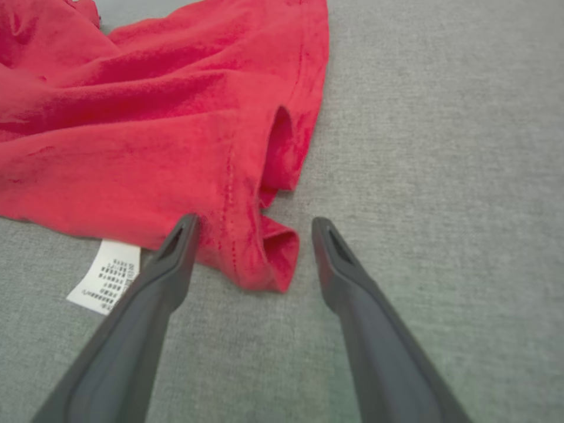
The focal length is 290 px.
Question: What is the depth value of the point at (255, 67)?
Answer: 162 mm.

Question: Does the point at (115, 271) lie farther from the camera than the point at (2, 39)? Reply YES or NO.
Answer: NO.

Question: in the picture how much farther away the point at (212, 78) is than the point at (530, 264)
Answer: 47 mm.

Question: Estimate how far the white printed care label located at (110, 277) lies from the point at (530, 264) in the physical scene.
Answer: 153 mm.

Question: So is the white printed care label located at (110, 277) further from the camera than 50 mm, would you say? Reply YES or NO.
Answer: YES.

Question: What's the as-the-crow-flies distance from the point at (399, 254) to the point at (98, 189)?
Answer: 130 mm.

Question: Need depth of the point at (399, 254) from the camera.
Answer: 104 mm.

